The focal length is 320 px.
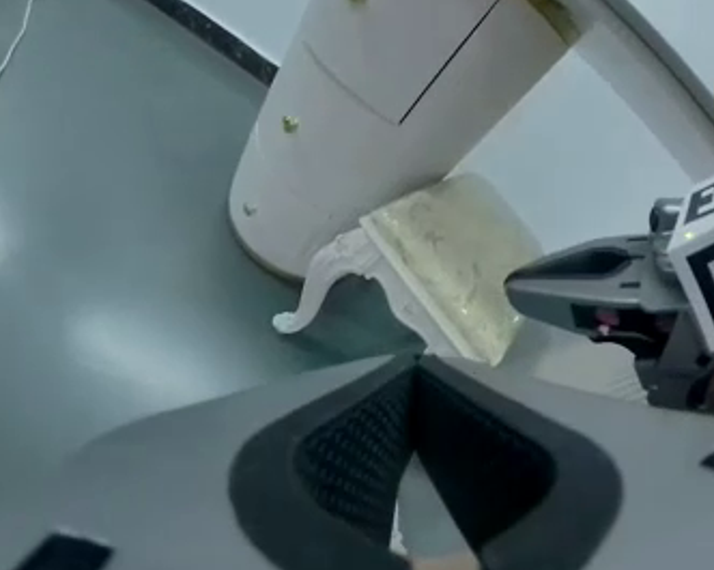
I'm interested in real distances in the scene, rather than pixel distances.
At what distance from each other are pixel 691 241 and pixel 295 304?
2.441 feet

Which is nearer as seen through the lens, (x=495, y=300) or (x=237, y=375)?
(x=495, y=300)

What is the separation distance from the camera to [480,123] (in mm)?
424

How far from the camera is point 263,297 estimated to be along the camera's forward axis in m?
0.76

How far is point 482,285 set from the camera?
1.541ft

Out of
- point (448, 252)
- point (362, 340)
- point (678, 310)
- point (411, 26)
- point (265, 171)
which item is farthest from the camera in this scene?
point (362, 340)

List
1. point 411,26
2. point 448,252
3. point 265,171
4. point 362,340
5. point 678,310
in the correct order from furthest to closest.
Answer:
point 362,340 → point 265,171 → point 448,252 → point 411,26 → point 678,310

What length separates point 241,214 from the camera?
2.309 feet

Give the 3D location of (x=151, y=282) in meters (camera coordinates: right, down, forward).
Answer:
(-0.438, 0.012, 0.665)

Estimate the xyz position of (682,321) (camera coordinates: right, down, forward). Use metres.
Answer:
(0.163, 0.030, 0.121)

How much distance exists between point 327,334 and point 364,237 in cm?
41.4

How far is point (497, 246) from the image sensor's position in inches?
21.10

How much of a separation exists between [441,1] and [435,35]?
4.3 centimetres

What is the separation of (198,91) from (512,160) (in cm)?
99.3

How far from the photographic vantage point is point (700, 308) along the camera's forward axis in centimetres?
10.7

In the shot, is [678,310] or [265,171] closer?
[678,310]

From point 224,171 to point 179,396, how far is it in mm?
566

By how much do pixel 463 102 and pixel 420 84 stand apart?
0.222ft

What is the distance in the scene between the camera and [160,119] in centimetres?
79.5

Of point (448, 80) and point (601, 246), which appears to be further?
point (448, 80)

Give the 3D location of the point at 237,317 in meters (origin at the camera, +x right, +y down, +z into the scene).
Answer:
(-0.259, 0.075, 0.719)

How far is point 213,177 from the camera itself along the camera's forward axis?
81.5 cm

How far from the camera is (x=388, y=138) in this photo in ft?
1.44
